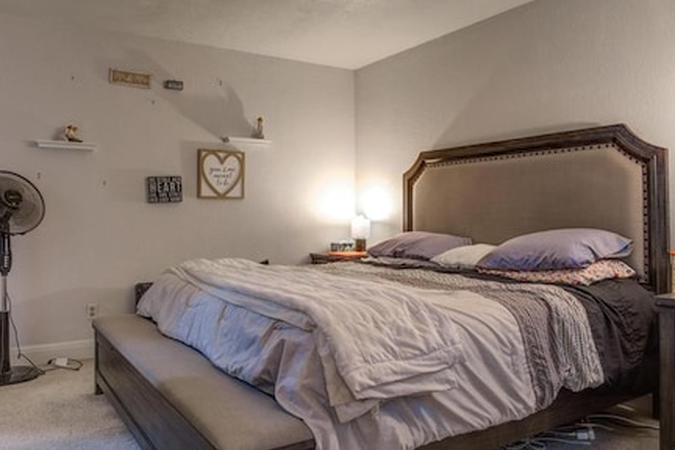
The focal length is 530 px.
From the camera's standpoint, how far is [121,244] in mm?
4144

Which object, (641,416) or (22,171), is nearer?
(641,416)

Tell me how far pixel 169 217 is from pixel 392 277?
2.08m

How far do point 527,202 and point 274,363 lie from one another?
2.43m

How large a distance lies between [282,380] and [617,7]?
9.85ft

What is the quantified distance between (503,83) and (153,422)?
3209 mm

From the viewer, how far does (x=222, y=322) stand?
7.26 feet

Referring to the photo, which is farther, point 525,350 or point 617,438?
point 617,438

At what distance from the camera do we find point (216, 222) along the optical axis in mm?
4583

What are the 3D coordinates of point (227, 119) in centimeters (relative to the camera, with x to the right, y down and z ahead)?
(-98, -93, 462)

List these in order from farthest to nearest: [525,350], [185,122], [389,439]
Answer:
[185,122]
[525,350]
[389,439]

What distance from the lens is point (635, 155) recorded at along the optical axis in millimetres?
3128

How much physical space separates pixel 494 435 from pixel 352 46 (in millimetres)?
3441

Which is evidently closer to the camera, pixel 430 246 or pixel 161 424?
pixel 161 424

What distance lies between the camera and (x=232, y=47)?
4.55 meters

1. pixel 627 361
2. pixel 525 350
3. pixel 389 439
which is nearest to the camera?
pixel 389 439

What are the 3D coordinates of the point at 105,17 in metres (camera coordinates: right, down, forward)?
(-1.73, -1.54, 3.80)

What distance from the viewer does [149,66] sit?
13.9 feet

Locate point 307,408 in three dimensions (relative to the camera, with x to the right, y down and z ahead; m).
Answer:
(-0.10, 0.57, 1.67)

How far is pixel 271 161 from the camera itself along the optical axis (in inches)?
192

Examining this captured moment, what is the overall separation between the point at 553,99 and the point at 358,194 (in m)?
2.19

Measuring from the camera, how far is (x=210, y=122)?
4528 millimetres

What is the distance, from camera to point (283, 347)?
1826 mm
